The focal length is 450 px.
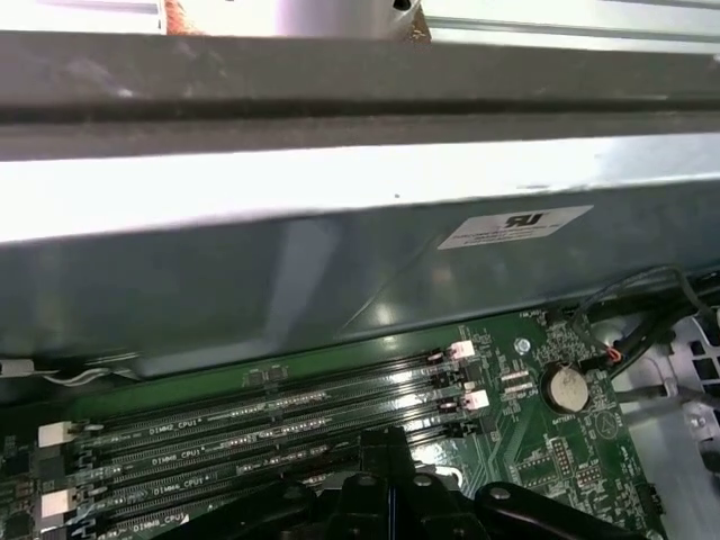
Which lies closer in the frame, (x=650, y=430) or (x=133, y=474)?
(x=133, y=474)

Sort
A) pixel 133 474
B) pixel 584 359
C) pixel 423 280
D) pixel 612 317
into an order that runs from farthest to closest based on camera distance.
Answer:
pixel 612 317, pixel 584 359, pixel 133 474, pixel 423 280

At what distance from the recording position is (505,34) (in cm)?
31.3

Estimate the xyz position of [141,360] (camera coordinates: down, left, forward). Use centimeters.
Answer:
(2.9, 7.3, 15.0)

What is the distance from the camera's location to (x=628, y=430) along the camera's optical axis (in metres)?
0.21

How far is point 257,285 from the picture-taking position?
9.7cm

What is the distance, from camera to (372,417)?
0.591 ft

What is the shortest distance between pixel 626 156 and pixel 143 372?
165mm

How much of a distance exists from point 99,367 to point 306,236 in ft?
0.35

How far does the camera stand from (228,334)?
0.14 meters

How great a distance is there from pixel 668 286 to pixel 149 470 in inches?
10.77

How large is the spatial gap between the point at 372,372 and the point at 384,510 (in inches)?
3.64

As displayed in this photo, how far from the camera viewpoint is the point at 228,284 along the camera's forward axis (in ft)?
0.30

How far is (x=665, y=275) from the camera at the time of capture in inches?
8.39

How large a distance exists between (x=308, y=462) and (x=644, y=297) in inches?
8.43

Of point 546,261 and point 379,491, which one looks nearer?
point 379,491

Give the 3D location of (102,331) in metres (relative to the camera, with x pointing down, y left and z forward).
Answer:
(0.014, 0.063, 0.109)

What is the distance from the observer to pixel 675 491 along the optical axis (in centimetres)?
22.2

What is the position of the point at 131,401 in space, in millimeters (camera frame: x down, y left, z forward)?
(46, 82, 161)

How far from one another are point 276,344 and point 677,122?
136 millimetres

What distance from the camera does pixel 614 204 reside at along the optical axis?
0.09 meters

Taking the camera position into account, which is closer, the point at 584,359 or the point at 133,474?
the point at 133,474

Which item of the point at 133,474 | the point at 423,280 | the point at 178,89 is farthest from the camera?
the point at 133,474
